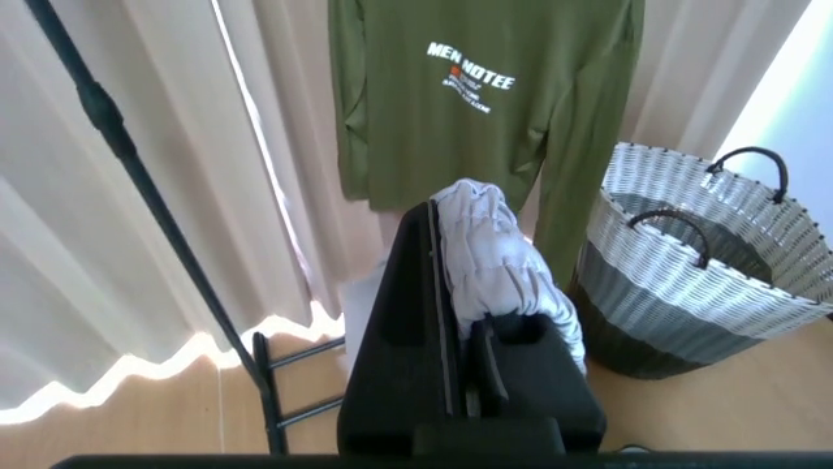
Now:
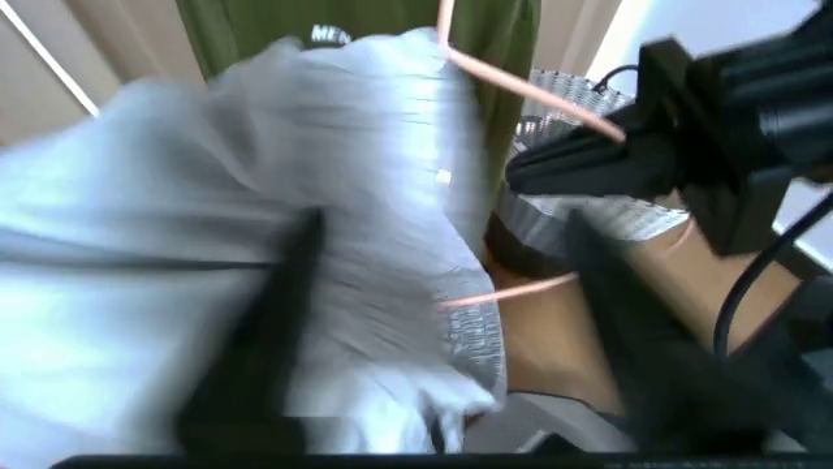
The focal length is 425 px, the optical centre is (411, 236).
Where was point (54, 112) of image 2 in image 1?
[216, 91]
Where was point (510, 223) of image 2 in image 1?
[597, 295]
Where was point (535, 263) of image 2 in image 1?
[617, 349]
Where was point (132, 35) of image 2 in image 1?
[290, 39]
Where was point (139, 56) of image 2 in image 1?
[290, 57]
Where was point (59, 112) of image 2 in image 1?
[220, 92]
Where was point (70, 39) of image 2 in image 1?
[247, 33]
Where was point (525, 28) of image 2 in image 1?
[625, 53]
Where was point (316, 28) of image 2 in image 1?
[434, 44]
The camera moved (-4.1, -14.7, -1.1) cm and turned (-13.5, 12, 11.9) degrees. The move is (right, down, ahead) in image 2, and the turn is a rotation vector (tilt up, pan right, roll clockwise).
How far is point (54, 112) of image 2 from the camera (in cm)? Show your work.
Same point in image 1: (216, 91)
Lens distortion: small
Corrected for the turn = (216, 91) rotated by (13.5, -12, -11.9) degrees = (15, 3)
Shift in y = 3 - 112 = -109 px
Pixels from centre = 3 - 236 = -233 px
Depth = (focal length * move down - pixels from centre * move ahead) / shift = (425 * (-14.7) - (-233) * (-1.1)) / (-109) = (-6247.5 - 256.3) / (-109) = -6503.8 / (-109) = 59.7 cm
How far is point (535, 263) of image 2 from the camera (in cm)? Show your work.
Same point in image 1: (617, 349)
Lens distortion: small
Corrected for the turn = (617, 349) rotated by (13.5, -12, -11.9) degrees = (520, 211)
Shift in y = 211 - 263 = -52 px
Pixels from centre = 211 - 236 = -25 px
Depth = (focal length * move down - pixels from centre * move ahead) / shift = (425 * (-14.7) - (-25) * (-1.1)) / (-52) = (-6247.5 - 27.5) / (-52) = -6275 / (-52) = 120.7 cm
